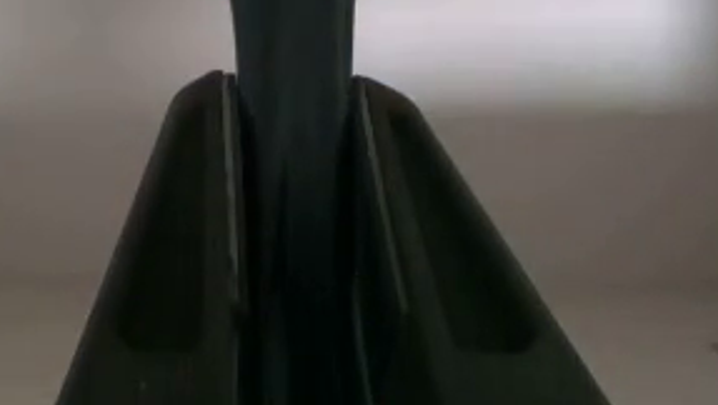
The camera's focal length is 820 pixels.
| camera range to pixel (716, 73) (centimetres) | 30 |
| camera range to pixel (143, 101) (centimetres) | 29 |
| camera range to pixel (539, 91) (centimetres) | 30 |
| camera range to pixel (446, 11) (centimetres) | 29 |
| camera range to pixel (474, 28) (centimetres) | 30 |
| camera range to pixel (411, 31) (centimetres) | 29 |
